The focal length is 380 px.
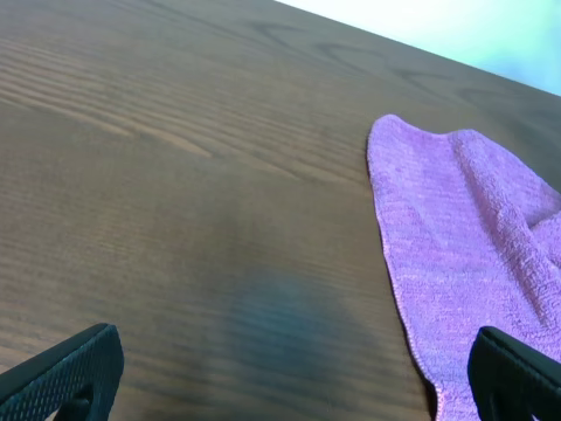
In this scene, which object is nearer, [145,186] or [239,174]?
[145,186]

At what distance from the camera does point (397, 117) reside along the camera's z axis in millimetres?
407

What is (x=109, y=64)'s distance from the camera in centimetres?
34.9

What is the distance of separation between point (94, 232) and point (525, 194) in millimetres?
400

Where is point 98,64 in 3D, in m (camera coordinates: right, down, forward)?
(-0.163, -0.131, 0.344)

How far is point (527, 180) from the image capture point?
0.394m

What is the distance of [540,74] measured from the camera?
612 millimetres

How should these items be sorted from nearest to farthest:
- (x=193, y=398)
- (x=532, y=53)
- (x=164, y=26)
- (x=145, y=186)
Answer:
(x=193, y=398)
(x=145, y=186)
(x=164, y=26)
(x=532, y=53)

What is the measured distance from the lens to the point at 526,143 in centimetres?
47.5

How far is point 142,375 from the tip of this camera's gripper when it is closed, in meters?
0.135

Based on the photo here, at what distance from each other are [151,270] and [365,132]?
0.256 m

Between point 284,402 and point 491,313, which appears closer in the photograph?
point 284,402

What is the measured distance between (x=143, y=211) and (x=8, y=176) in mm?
87

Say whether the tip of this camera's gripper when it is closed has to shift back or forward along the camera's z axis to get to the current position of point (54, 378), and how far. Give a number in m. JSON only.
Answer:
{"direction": "back", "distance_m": 0.023}

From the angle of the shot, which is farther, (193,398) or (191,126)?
(191,126)

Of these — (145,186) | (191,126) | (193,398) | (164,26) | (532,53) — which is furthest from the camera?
(532,53)

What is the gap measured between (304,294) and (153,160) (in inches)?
5.91

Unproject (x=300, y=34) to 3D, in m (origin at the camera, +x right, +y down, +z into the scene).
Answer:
(0.027, -0.230, 0.495)

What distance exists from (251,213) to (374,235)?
0.100 meters

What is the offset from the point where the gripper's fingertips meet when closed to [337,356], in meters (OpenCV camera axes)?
(0.033, 0.055, 0.135)

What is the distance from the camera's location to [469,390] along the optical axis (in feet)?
0.765

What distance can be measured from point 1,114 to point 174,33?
0.200 meters

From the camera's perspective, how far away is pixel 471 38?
1.905 ft

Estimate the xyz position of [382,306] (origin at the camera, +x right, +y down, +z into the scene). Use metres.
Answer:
(0.071, 0.067, 0.260)

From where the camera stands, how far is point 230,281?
0.797 ft

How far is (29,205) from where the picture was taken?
0.240m

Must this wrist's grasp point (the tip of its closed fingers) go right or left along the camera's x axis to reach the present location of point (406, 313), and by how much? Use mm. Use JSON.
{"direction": "right", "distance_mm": 85}
